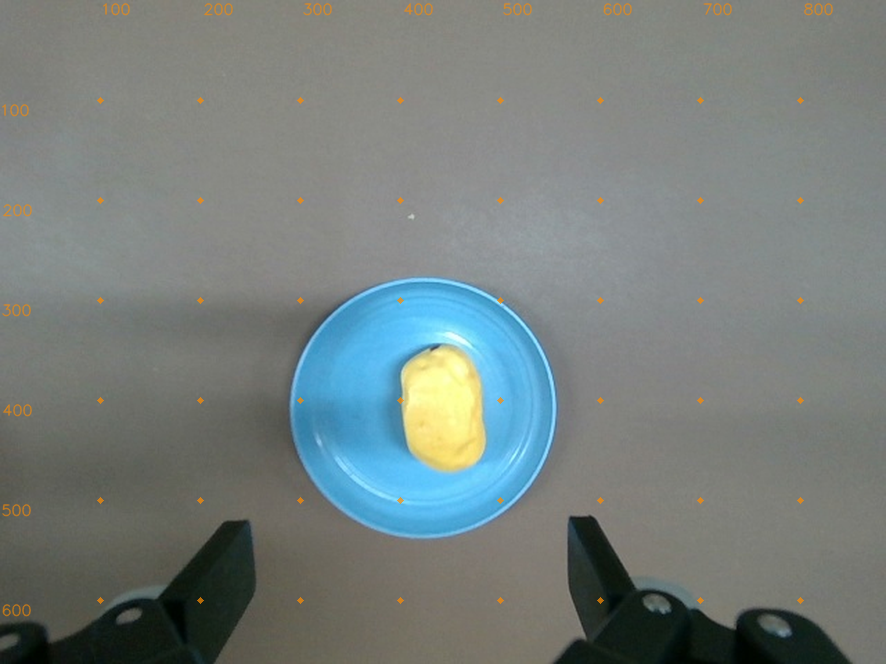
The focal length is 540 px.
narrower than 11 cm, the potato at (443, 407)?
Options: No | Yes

Yes

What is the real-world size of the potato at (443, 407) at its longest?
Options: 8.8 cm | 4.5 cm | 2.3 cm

8.8 cm

